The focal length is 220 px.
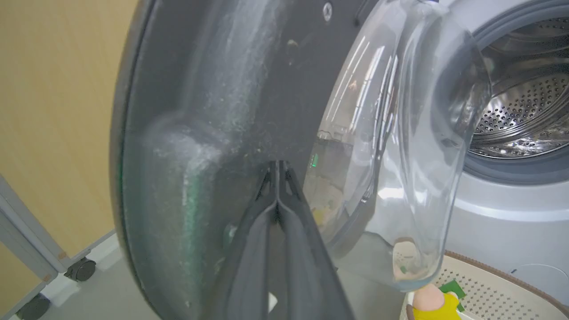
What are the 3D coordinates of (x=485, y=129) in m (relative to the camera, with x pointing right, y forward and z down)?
(0.423, 0.426, -0.051)

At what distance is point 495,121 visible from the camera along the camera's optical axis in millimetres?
413

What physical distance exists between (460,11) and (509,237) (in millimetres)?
491

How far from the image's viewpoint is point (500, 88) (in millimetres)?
391

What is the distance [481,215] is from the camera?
46.2 centimetres

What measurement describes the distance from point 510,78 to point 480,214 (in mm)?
291

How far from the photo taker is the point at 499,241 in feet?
1.540

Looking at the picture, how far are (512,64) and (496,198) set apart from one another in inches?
10.97

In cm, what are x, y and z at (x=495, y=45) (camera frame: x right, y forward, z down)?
(37.1, 34.9, -18.7)

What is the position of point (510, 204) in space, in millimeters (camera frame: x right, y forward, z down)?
(498, 437, 110)

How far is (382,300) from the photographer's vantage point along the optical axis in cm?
53.6

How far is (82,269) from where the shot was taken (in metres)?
0.651

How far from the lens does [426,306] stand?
423 mm

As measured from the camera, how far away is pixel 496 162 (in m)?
0.435

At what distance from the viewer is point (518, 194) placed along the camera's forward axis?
423 millimetres

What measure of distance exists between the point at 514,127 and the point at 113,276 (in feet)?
3.721

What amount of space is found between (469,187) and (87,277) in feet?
3.633

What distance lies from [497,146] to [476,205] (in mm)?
143
